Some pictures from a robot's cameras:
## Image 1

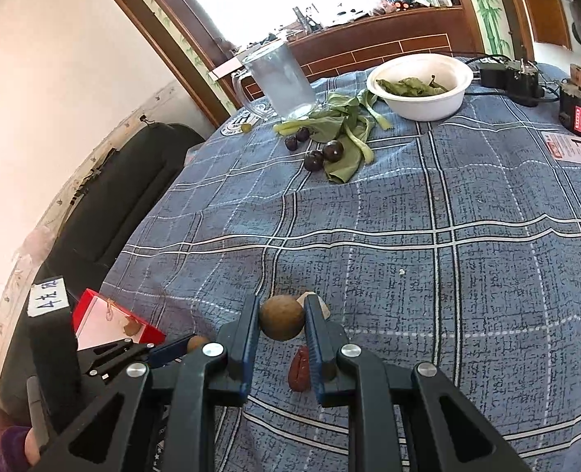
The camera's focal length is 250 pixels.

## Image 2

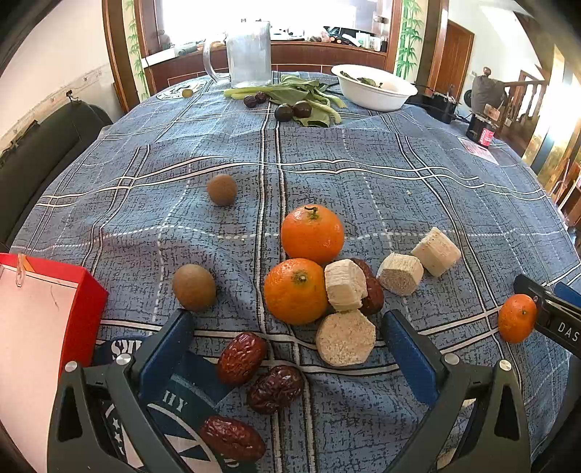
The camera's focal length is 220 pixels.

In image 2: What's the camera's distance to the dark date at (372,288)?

I'd say 0.106m.

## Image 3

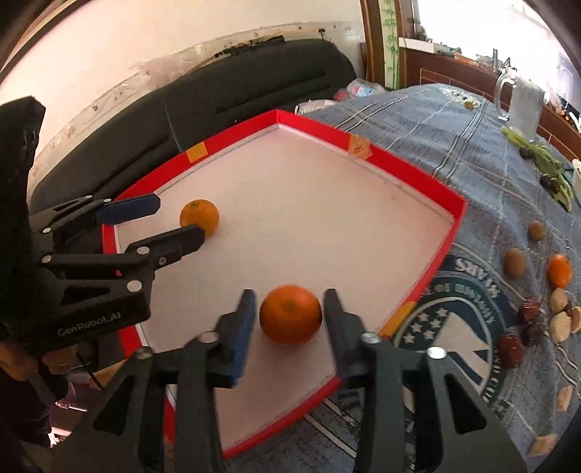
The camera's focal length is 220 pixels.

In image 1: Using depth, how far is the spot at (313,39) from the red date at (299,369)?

I'd say 1.072m.

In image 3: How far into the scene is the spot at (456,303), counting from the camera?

About 0.120m.

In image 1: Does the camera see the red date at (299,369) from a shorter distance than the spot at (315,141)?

yes

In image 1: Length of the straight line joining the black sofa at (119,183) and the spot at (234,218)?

They're about 0.999m apart.

